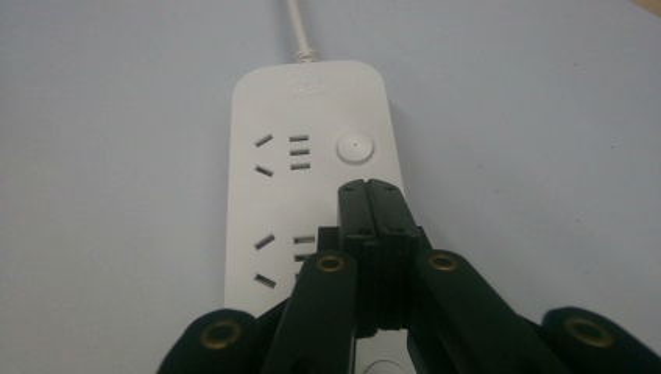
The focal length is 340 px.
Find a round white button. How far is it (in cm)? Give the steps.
Location: (354, 145)
Edges: (337, 147), (372, 147)
Span in the image = 372 − 337 = 35 px
Real span ≈ 1.4 cm
Distance from the camera = focal length × real span ÷ span in the image = 340 × 1.4 ÷ 35 = 13.6 cm
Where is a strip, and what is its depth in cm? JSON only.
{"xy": [312, 141], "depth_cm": 13.5}
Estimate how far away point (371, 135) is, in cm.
13.6
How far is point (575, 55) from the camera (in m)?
0.191
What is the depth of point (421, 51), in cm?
19.3
